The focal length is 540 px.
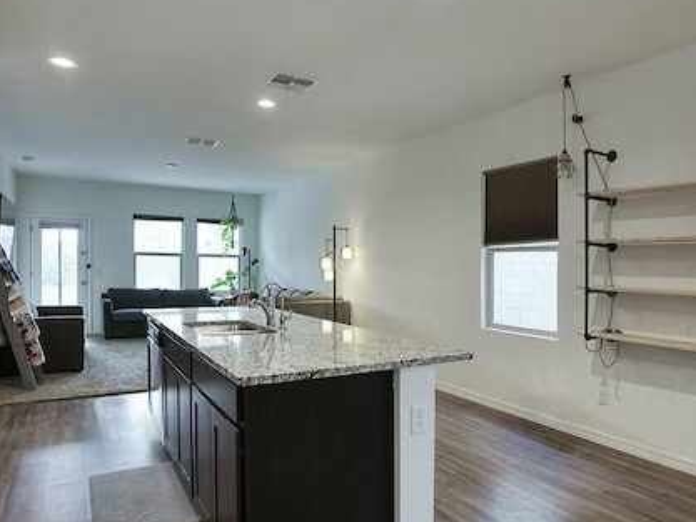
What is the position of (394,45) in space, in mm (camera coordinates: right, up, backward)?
(302, 1335, -3369)

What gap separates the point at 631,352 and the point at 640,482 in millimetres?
860

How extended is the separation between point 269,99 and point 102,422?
9.58 feet

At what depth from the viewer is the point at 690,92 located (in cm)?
307

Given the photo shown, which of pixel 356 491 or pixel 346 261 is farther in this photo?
pixel 346 261

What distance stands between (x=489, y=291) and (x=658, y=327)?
167 cm

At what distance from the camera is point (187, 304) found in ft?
31.9

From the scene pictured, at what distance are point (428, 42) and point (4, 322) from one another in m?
4.63

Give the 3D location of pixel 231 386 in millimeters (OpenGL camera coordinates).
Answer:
(-428, -470, -2059)

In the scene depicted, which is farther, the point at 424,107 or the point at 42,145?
the point at 42,145

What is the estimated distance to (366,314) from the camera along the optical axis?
262 inches

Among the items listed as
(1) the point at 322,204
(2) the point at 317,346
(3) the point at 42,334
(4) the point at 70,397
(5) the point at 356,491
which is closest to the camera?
(5) the point at 356,491

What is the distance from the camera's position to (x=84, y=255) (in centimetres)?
970

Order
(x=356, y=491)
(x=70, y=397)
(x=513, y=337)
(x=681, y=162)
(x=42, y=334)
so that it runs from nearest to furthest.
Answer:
(x=356, y=491), (x=681, y=162), (x=513, y=337), (x=70, y=397), (x=42, y=334)

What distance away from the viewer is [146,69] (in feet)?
13.1

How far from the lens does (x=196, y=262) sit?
10414 mm

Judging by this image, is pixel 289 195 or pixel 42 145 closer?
pixel 42 145

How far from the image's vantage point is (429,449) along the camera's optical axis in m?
2.18

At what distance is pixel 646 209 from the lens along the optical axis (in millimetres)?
3312

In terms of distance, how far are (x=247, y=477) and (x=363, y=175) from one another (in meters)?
5.24

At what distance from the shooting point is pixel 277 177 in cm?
854

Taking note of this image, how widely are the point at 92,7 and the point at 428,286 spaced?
3604 mm

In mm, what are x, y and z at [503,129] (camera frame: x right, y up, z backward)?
(1337, 1128, -4506)
